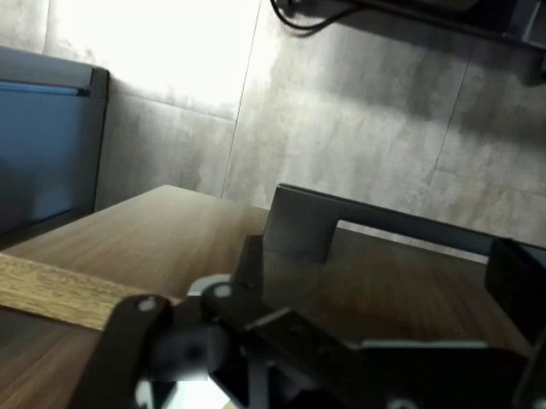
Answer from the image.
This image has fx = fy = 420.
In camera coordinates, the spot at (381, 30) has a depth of 86.6 centimetres.
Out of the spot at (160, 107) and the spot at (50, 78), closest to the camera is the spot at (50, 78).
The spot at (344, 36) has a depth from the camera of 87.7 centimetres.
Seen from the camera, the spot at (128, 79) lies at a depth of 95.1 centimetres.
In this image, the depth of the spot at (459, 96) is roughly 87.5 centimetres.
